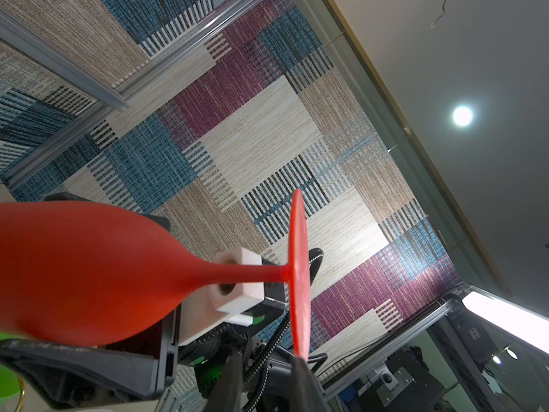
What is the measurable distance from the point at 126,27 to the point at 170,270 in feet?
2.261

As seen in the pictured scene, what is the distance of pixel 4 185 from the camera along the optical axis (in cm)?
72.3

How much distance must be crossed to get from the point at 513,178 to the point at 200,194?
7.133 feet

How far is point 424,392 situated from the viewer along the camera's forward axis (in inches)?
28.42

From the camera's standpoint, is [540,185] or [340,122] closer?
[340,122]

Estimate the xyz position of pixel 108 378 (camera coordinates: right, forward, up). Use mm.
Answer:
(-93, 149, -91)

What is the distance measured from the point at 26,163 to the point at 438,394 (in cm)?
124.0

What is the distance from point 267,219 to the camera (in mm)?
821

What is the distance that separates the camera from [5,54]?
1.633 feet

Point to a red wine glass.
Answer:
(58,275)

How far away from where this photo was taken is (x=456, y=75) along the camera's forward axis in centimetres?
189.3

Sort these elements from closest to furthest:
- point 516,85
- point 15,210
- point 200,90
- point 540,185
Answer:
point 15,210 < point 200,90 < point 516,85 < point 540,185

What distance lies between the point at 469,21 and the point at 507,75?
36.1cm

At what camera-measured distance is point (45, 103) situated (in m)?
0.656

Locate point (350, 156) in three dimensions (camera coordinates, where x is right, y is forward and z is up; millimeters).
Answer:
(221, 820, 136)

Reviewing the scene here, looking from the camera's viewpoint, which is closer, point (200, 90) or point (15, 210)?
point (15, 210)

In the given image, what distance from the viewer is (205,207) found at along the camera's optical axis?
32.04 inches

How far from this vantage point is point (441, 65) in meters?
1.952
